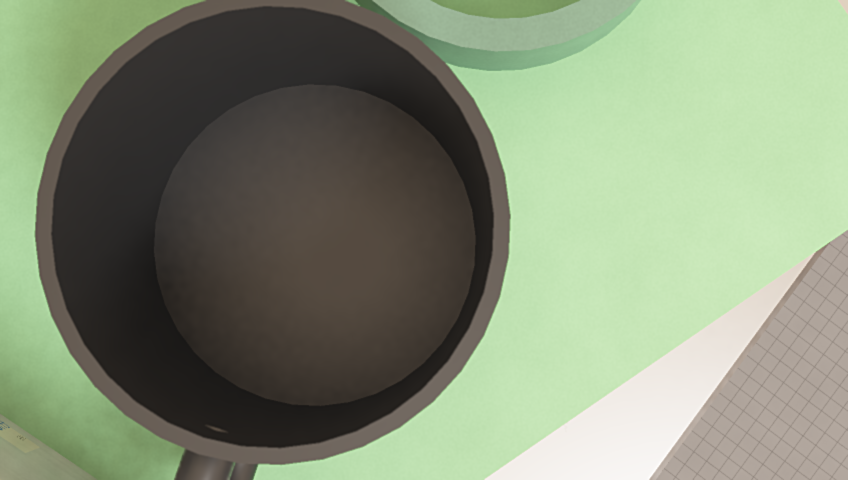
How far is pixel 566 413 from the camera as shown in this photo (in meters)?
0.289

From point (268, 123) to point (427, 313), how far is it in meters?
0.062

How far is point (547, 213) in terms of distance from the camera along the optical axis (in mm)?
292

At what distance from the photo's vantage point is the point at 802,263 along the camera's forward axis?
0.293 metres

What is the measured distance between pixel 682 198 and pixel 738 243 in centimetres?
1.8

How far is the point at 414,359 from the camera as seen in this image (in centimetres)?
28.6

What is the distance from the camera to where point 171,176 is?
28.8 centimetres

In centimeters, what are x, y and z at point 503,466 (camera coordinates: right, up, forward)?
(2.0, -5.6, 28.9)

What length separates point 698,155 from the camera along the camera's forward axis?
0.959 ft

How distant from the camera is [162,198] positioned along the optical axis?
0.288 m

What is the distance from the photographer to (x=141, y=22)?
0.294 metres

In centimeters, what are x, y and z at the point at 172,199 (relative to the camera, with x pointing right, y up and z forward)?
(-6.3, 1.0, 28.8)

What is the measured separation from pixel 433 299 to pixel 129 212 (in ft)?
0.250

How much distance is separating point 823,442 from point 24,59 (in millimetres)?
802

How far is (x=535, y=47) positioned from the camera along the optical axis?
26.9cm

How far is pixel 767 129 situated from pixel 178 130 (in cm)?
14.6

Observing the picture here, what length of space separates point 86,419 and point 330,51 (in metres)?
0.115

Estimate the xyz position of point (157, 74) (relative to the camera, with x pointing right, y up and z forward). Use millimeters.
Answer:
(-52, 33, 228)
